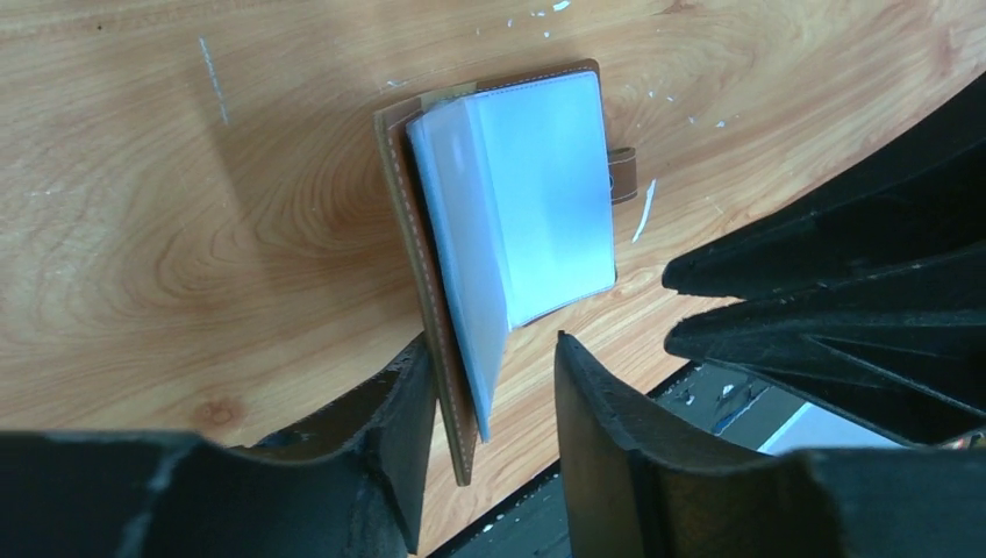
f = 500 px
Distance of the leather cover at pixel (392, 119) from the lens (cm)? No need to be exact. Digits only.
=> 11
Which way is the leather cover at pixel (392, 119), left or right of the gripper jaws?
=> left
